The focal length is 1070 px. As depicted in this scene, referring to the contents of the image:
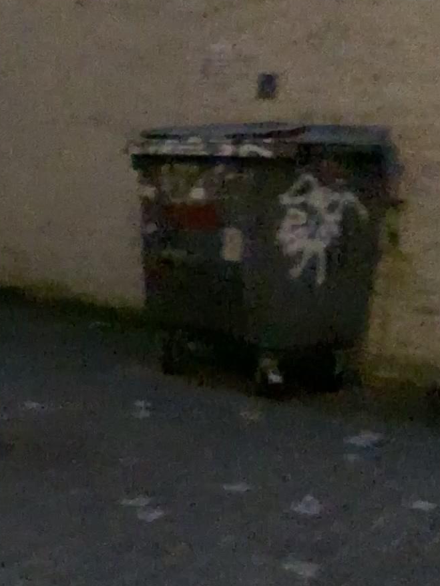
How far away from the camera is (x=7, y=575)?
3156 millimetres

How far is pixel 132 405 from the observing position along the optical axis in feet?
16.2

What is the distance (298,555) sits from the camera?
3.37 meters

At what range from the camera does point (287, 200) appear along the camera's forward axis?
4.96 metres

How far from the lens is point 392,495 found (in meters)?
3.89

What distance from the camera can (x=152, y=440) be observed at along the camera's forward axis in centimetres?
445
